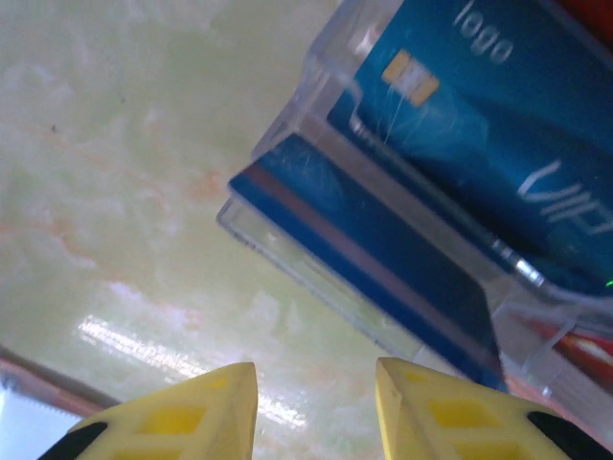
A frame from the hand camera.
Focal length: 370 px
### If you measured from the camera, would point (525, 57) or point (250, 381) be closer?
Point (525, 57).

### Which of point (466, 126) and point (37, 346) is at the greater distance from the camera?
Point (37, 346).

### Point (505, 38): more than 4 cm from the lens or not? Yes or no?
Yes.

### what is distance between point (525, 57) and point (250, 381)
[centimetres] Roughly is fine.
9 cm.

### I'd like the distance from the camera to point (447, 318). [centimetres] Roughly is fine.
10 cm.

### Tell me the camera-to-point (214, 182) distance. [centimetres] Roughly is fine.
15 cm.

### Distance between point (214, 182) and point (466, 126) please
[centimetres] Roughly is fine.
10 cm.

